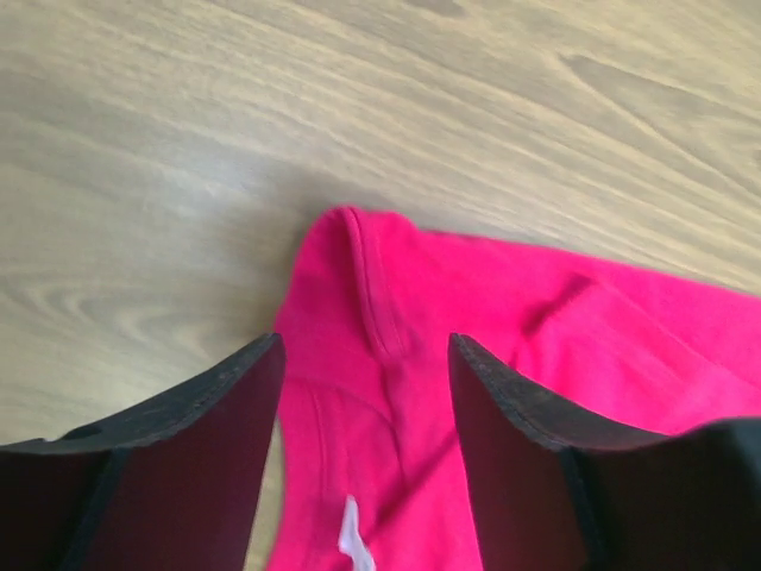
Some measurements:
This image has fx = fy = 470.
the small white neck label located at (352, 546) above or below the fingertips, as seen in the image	below
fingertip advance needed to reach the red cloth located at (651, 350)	3.9 cm
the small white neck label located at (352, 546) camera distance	20.7 cm
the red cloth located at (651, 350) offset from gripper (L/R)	right: 13.7 cm
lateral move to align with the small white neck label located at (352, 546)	left: 0.8 cm
